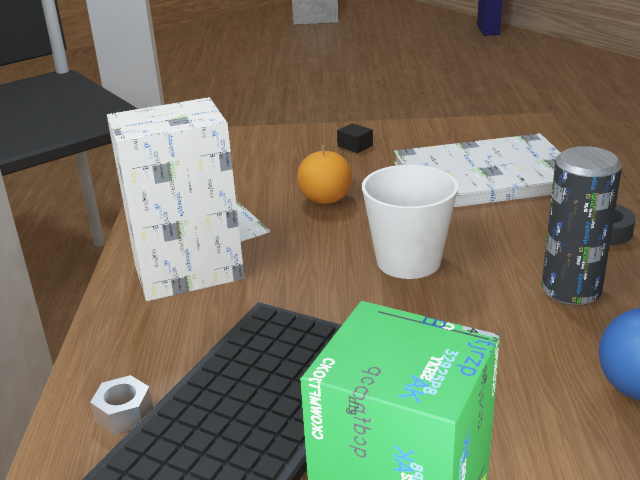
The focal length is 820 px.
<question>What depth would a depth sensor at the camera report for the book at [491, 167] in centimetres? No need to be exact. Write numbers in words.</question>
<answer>ninety-four centimetres</answer>
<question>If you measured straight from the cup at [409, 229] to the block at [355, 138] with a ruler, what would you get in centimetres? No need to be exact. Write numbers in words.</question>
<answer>thirty centimetres</answer>
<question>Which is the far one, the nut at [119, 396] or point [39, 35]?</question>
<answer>point [39, 35]</answer>
